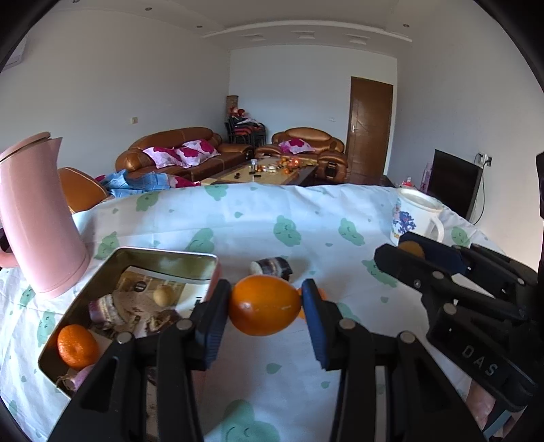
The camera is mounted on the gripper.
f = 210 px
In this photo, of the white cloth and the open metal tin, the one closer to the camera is the open metal tin.
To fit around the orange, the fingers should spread 4 centimeters.
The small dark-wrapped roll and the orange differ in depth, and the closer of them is the orange.
